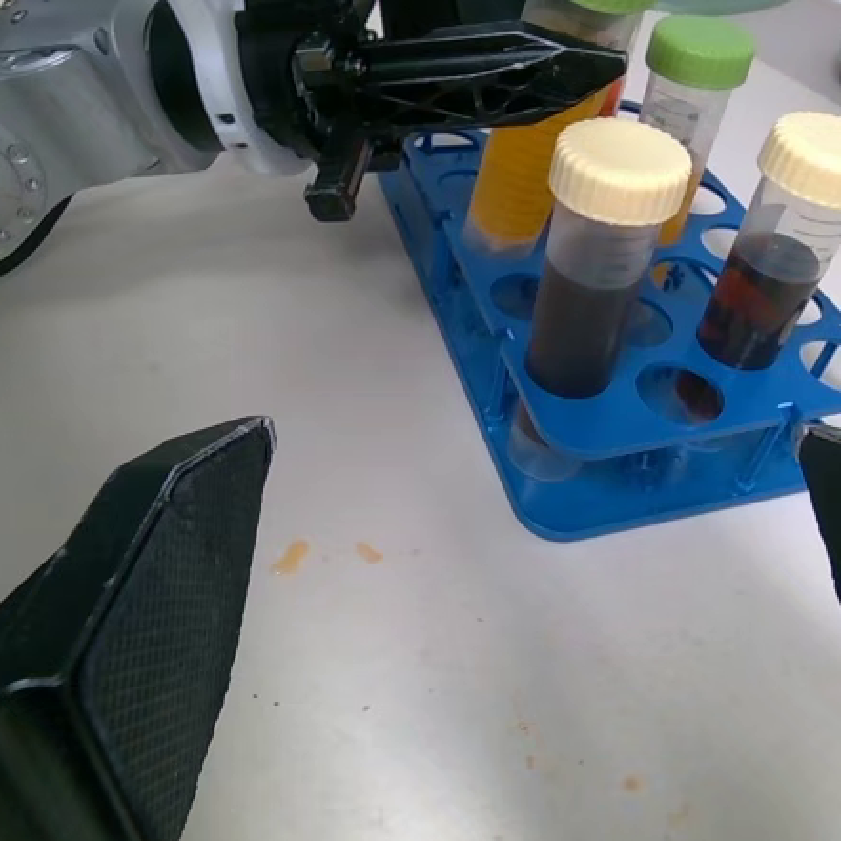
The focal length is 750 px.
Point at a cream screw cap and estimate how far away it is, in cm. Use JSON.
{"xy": [620, 172], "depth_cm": 17.9}
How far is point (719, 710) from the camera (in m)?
0.21
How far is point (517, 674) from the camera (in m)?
0.21
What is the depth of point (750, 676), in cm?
21.6
